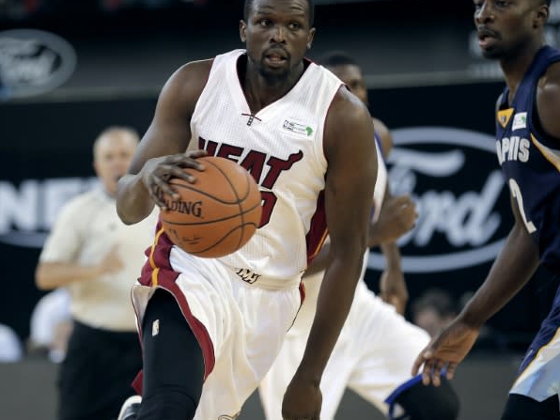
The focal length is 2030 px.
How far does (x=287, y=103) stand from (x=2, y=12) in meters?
19.1

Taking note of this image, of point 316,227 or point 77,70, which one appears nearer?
point 316,227

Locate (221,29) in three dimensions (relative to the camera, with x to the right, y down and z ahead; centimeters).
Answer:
(-69, -213, 2398)

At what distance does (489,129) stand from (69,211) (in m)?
4.87

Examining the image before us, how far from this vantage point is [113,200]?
1237 centimetres

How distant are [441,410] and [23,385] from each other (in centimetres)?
378

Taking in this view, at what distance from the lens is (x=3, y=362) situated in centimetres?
1245

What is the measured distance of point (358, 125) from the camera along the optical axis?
715 cm

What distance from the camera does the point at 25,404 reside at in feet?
40.2

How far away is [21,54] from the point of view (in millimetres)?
25416

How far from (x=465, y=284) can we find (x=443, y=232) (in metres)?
0.48

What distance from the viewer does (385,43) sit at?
75.4ft

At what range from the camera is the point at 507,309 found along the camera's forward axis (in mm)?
15496

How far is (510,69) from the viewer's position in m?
7.36

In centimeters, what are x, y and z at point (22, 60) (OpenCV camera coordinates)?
(-324, -187, 2543)

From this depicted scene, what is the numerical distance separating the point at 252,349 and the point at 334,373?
2297 millimetres

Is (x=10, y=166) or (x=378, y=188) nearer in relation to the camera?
(x=378, y=188)

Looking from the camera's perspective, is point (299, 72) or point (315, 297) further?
point (315, 297)

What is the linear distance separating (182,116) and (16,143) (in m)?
11.7

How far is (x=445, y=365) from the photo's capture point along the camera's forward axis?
7.86 meters

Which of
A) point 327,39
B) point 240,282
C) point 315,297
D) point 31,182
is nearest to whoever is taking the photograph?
point 240,282

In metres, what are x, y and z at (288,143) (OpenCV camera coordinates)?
(0.03, -0.24, 7.16)

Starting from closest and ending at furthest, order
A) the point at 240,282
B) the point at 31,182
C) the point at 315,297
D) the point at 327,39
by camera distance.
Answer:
1. the point at 240,282
2. the point at 315,297
3. the point at 31,182
4. the point at 327,39
